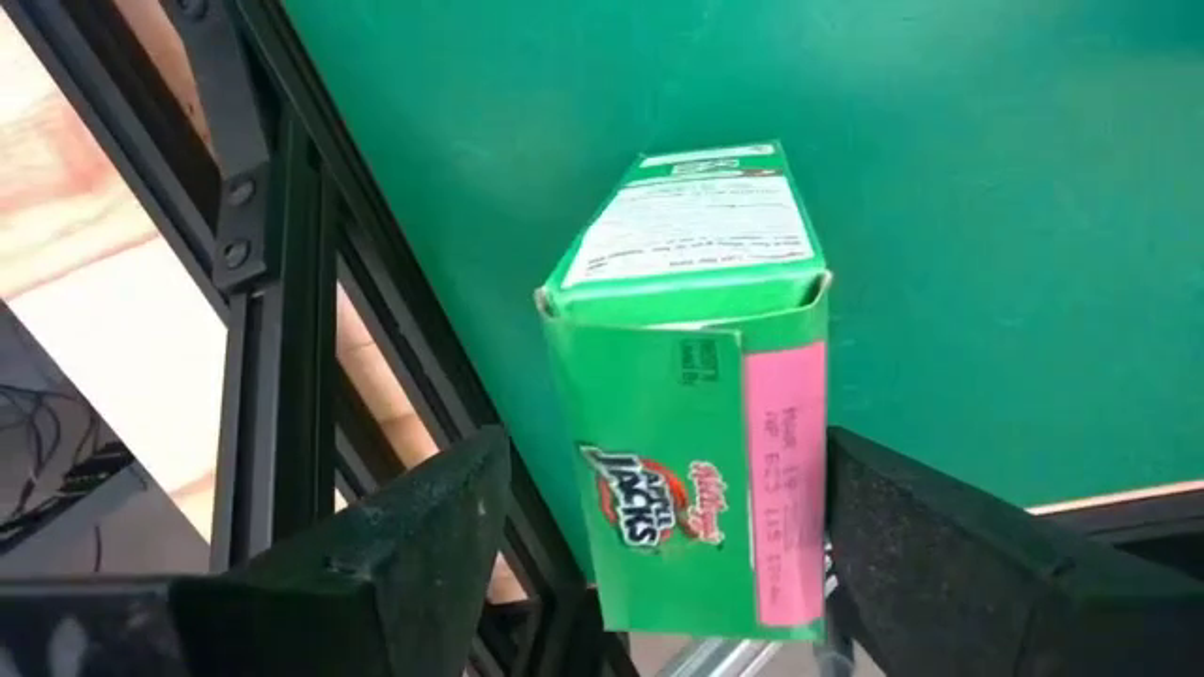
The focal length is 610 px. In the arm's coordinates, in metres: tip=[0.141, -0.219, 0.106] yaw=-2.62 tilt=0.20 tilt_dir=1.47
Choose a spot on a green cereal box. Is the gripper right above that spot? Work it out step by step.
Green cereal box: at (700, 384)
Spot straight below the gripper: (663, 450)
Offset right in the image ≈ 0.005 m
Offset up in the image ≈ 0.023 m
Image right, in the arm's axes = (cos(yaw), sin(yaw)) = (cos(-2.62), sin(-2.62)) = (-0.867, -0.498)
Image up, in the arm's axes = (-sin(yaw), cos(yaw)) = (0.498, -0.867)
Move = offset right · image right + offset up · image up = 0.005 · (-0.867, -0.498) + 0.023 · (0.498, -0.867) = (0.007, -0.022) m
New position = tip + move = (0.141, -0.219) + (0.007, -0.022) = (0.148, -0.241) m
Length of the move = √(0.007² + (-0.022)²) = 0.023 m
Lined up (within 0.02 m)? 0.023 ≥ 0.02, so no
